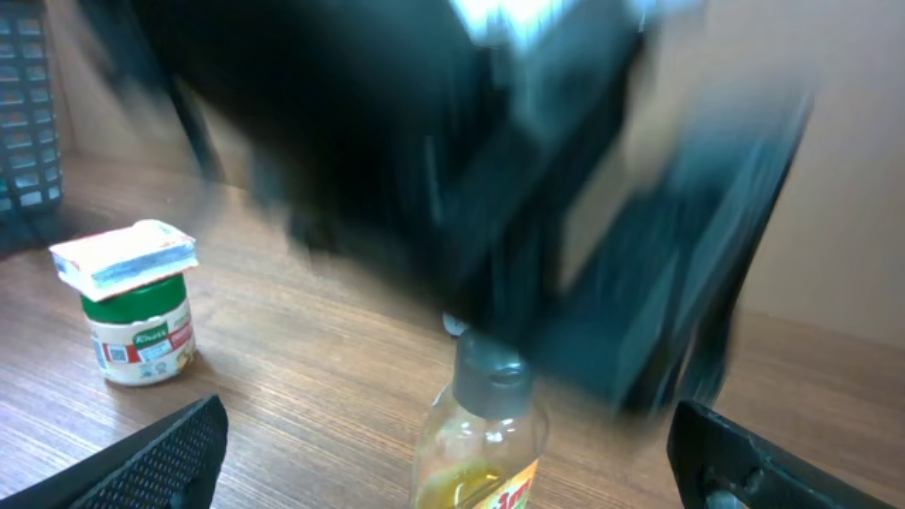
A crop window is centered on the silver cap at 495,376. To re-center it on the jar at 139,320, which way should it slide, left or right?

Left

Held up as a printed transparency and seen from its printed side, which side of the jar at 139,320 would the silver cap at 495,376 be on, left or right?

Right

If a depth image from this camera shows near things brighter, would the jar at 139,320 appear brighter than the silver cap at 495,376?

No

